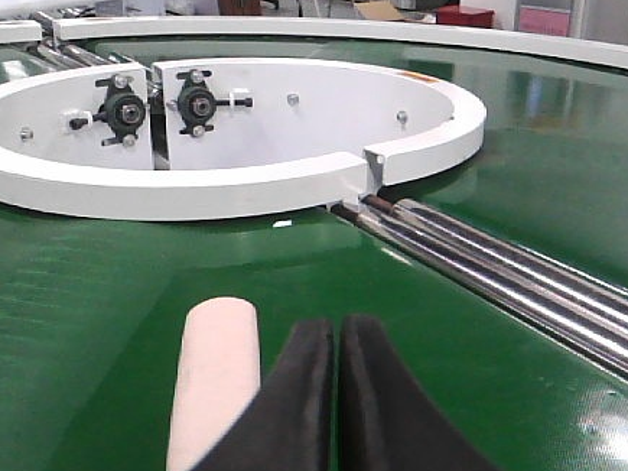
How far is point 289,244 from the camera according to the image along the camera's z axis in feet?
1.948

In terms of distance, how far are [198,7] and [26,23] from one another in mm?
823

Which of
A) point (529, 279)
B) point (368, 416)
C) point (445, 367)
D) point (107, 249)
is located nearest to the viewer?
point (368, 416)

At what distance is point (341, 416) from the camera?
0.352 feet

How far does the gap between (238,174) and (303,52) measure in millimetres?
907

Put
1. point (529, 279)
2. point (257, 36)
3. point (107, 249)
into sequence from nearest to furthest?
point (529, 279), point (107, 249), point (257, 36)

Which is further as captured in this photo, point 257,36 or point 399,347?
point 257,36

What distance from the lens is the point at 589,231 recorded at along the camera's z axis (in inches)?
24.90

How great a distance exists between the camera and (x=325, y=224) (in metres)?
0.635

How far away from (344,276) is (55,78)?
63.1 cm

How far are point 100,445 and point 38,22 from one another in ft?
4.454

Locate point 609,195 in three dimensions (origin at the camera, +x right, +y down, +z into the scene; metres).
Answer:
(0.298, -0.040, 0.714)

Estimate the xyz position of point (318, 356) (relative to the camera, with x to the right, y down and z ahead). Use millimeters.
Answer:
(1, 17, 103)

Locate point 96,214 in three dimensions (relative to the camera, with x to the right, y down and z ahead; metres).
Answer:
(-0.189, -0.019, 0.628)

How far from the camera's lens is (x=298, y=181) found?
63.8 centimetres

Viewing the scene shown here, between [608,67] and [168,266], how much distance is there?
110.3 cm

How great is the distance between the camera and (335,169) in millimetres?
655

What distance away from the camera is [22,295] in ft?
1.690

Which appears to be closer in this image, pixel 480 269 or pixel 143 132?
pixel 480 269

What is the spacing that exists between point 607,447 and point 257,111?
0.873m

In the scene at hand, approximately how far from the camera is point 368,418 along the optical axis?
0.086 m

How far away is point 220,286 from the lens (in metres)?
0.530

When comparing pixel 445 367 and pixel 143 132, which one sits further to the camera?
pixel 143 132
